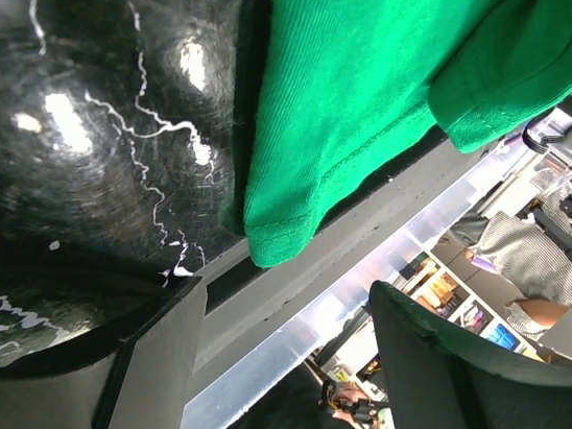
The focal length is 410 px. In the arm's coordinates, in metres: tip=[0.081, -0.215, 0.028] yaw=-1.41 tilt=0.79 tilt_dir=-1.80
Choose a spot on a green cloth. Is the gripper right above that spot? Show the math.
Green cloth: at (378, 60)
Spot straight below the gripper: (247, 246)
Gap right in the image ≈ 0.046 m
Gap up in the image ≈ 0.065 m
Image right, in the arm's axes = (cos(yaw), sin(yaw)) = (cos(-1.41), sin(-1.41)) = (0.160, -0.987)
Image up, in the arm's axes = (-sin(yaw), cos(yaw)) = (0.987, 0.160)
Move = gap right * image right + gap up * image up = 0.046 * (0.160, -0.987) + 0.065 * (0.987, 0.160) = (0.072, -0.035) m
Goal = tip + move = (0.081, -0.215) + (0.072, -0.035) = (0.153, -0.250) m
Length of the move = sqrt(0.072^2 + (-0.035)^2) = 0.080 m
Lined up (within 0.02 m)? 0.080 >= 0.02, so no
